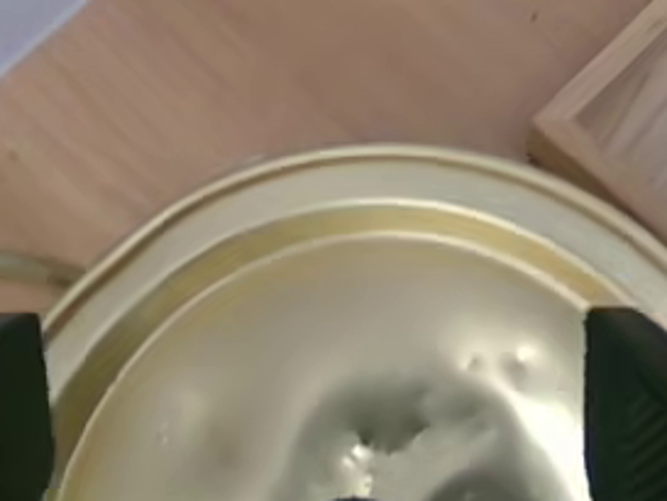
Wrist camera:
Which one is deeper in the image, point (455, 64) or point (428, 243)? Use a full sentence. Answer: Between point (428, 243) and point (455, 64), the object deeper in the scene is point (455, 64).
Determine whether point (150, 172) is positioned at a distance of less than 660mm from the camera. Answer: Yes
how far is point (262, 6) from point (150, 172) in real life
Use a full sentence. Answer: A straight line from point (150, 172) to point (262, 6) would be 66mm long.
